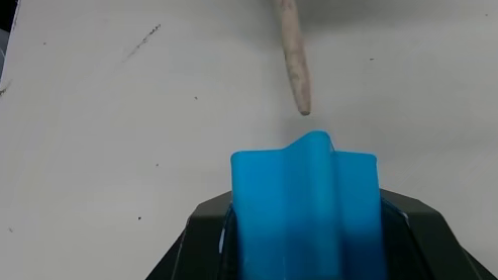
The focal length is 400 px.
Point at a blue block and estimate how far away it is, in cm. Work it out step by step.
Location: (307, 196)
Opposite edges: (238, 218), (380, 206)
Span in the image = √((380 - 238)² + (218 - 206)²) = 143 px
Real span ≈ 2.9 cm
Distance from the camera = focal length × real span / span in the image = 400 × 2.9 / 143 = 8.1 cm
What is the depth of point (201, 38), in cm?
12.6
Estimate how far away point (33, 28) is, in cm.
12.7
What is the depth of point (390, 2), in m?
0.131
